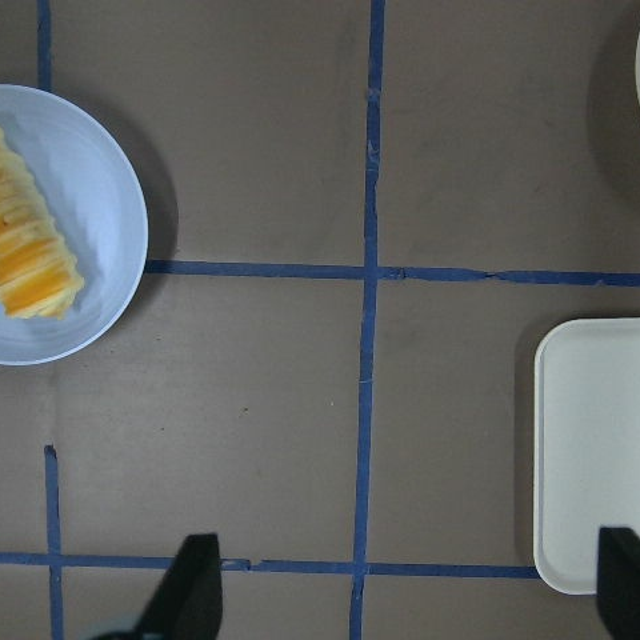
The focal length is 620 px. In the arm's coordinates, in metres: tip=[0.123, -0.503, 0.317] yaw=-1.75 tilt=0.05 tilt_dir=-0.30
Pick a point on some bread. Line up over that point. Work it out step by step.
Bread: pixel (3, 215)
Spot straight below the gripper: (373, 370)
Gap right in the picture ≈ -0.251 m
Gap up in the picture ≈ 0.120 m
Picture right, in the arm's axes = (cos(yaw), sin(yaw)) = (cos(-1.75), sin(-1.75)) = (-0.178, -0.984)
Picture up, in the arm's axes = (-sin(yaw), cos(yaw)) = (0.984, -0.178)
Move = gap right × picture right + gap up × picture up = -0.251 × (-0.178, -0.984) + 0.120 × (0.984, -0.178) = (0.163, 0.226) m
New position = tip + move = (0.123, -0.503) + (0.163, 0.226) = (0.286, -0.277) m
Distance to move = √(0.163² + 0.226²) = 0.279 m
Lined up already (within 0.02 m)? 0.279 ≥ 0.02, so no
